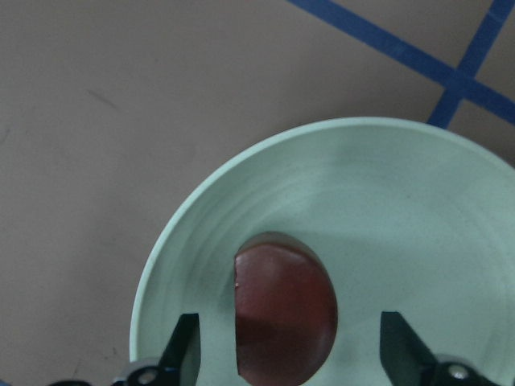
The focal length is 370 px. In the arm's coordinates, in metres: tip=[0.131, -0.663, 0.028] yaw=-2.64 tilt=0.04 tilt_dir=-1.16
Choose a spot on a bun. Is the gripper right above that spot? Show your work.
Bun: at (286, 313)
Spot straight below the gripper: (288, 327)
Gap right in the picture ≈ -0.001 m
Gap up in the picture ≈ 0.009 m
Picture right, in the arm's axes = (cos(yaw), sin(yaw)) = (cos(-2.64), sin(-2.64)) = (-0.877, -0.481)
Picture up, in the arm's axes = (-sin(yaw), cos(yaw)) = (0.481, -0.877)
Move = gap right * picture right + gap up * picture up = -0.001 * (-0.877, -0.481) + 0.009 * (0.481, -0.877) = (0.005, -0.007) m
Goal = tip + move = (0.131, -0.663) + (0.005, -0.007) = (0.136, -0.670) m
Distance to move = sqrt(0.005^2 + (-0.007)^2) = 0.009 m
Lined up (within 0.02 m)? 0.009 < 0.02, so yes
